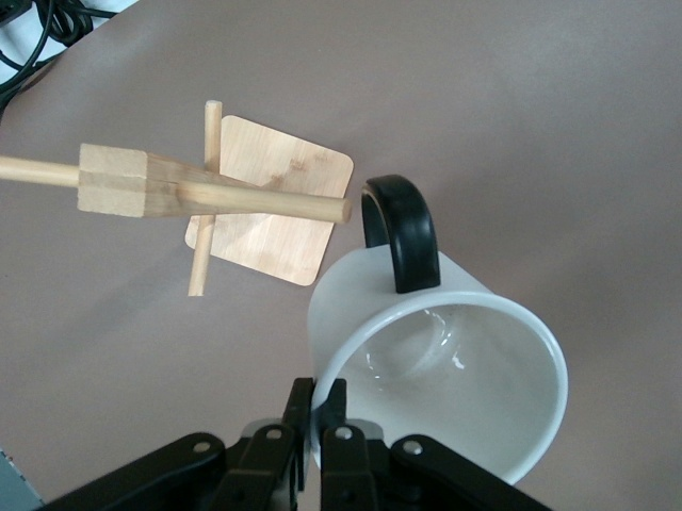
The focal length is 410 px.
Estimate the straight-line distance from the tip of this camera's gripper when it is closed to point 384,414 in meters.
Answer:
0.060

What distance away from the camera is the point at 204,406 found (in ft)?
1.702

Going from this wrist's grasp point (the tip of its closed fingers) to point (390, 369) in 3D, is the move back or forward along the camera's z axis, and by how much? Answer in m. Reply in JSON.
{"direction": "forward", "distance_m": 0.065}

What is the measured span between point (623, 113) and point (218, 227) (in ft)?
1.621

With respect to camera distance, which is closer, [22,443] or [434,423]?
[434,423]

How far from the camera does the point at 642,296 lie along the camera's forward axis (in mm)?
506

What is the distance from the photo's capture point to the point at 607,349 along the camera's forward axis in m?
0.514

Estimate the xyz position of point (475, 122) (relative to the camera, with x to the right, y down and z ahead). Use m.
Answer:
(0.154, -0.160, 0.481)

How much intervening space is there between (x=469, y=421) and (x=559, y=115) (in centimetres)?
42.6

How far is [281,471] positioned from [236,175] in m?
0.420

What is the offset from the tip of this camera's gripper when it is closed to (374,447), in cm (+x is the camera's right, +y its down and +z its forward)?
(1.9, -0.8, -4.5)

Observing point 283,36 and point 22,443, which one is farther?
point 22,443

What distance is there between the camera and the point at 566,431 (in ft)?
1.726

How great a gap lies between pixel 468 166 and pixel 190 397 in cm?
44.4

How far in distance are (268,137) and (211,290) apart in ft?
0.637

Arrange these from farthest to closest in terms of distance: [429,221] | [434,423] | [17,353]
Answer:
[17,353] → [434,423] → [429,221]

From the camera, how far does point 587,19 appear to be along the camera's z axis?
469 mm

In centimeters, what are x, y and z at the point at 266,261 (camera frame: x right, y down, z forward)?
(-9.1, 0.2, 48.8)

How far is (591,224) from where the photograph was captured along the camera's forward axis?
0.496 meters

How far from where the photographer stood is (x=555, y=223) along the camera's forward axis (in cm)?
49.5

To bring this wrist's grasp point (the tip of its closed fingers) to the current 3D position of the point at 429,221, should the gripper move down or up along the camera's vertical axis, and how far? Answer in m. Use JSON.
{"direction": "up", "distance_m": 0.075}

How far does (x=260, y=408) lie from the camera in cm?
52.0

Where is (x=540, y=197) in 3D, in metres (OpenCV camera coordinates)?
(0.235, -0.075, 0.492)

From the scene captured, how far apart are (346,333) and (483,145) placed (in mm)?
412

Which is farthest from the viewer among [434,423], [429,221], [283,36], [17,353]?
[17,353]

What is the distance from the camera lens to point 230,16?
1.526 ft
